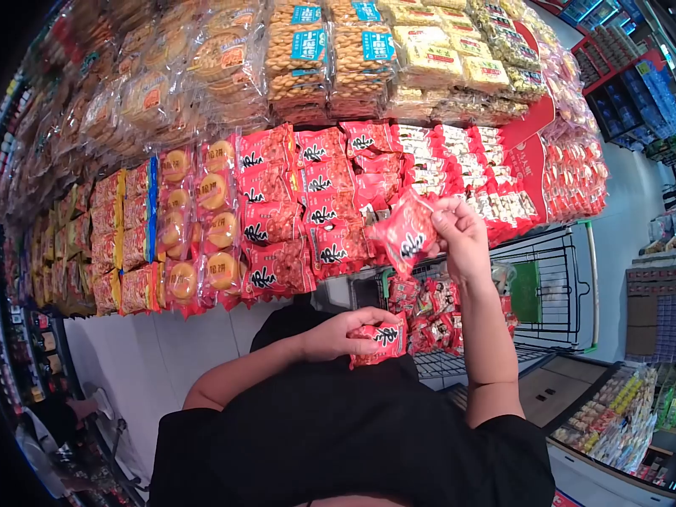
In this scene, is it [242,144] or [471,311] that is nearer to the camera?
[471,311]

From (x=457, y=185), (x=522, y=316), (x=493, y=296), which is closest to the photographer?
(x=493, y=296)

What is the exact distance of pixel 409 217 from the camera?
0.318 metres

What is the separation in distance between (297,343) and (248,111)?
1.139 ft

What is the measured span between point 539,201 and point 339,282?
3.799ft

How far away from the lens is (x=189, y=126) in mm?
317

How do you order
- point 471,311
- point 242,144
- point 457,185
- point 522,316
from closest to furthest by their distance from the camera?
point 471,311, point 242,144, point 457,185, point 522,316

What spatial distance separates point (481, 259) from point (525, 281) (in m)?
0.840

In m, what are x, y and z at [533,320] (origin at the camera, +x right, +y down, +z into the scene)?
(0.816, 0.290, 0.837)

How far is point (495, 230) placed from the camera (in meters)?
0.473

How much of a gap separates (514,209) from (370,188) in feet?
1.041

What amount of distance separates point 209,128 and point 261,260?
0.803ft

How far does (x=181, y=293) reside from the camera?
33.2 cm

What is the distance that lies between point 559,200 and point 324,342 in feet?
2.178

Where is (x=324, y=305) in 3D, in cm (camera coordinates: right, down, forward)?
(-7.5, 28.9, 143.0)

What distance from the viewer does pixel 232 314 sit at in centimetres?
136.8

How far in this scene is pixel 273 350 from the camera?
35.1 centimetres

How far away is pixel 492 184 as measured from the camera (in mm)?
471

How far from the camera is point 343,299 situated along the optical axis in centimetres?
145.7

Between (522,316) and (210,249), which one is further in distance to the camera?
(522,316)

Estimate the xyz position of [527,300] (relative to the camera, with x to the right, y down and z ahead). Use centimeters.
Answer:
(78.9, 20.4, 86.6)

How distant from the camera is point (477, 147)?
1.605ft
